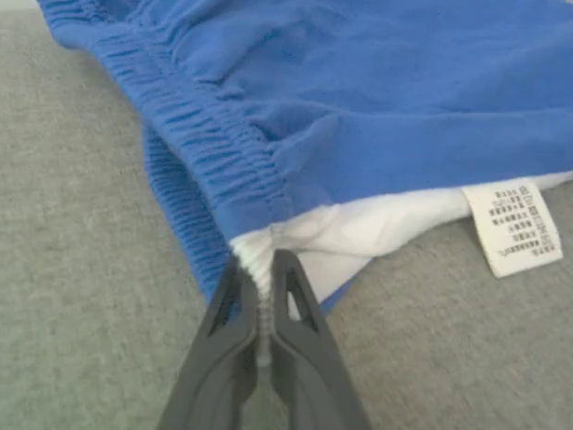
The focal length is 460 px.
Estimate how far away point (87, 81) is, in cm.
17.2
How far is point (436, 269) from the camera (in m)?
0.14
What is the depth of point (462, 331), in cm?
12.2
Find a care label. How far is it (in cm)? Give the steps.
Location: (515, 229)
Opposite edges: (500, 183), (529, 268)
Apparent span = √((529 − 500)² + (268 − 183)²) = 90 px
Physical span ≈ 2.8 cm
Distance = focal length × physical span / apparent span = 460 × 2.8 / 90 = 14.3 cm
